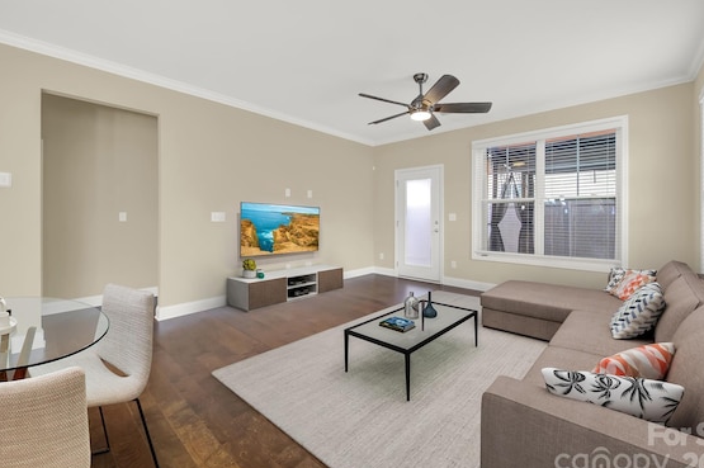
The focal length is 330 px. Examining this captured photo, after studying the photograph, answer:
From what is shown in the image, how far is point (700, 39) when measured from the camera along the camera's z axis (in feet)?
8.93

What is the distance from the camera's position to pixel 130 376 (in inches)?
67.7

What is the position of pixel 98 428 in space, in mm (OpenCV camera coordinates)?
(-1425, 1096, 1987)

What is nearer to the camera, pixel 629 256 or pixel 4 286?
pixel 4 286

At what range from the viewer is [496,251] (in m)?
5.00

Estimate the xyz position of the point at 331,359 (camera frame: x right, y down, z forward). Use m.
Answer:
(-0.16, 1.04, 2.77)

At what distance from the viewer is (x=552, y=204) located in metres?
4.44

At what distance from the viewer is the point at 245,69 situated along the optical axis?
3571mm

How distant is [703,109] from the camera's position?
9.88ft

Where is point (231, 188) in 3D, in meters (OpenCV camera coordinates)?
(-1.60, -0.62, 4.53)

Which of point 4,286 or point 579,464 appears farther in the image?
point 4,286

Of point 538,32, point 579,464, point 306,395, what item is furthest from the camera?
point 538,32

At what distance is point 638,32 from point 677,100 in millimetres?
1465

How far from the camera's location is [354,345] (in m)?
3.01

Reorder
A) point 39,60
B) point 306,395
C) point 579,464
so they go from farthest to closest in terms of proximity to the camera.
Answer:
point 39,60
point 306,395
point 579,464

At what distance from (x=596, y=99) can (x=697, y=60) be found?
0.99 meters

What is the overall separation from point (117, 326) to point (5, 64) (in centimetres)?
289

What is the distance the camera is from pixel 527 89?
3.85 meters

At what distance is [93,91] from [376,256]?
4918 millimetres

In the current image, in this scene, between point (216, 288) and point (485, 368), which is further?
point (216, 288)

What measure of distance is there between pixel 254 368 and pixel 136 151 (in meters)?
3.81

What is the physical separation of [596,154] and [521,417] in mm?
4284

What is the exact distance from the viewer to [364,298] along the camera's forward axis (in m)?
4.75
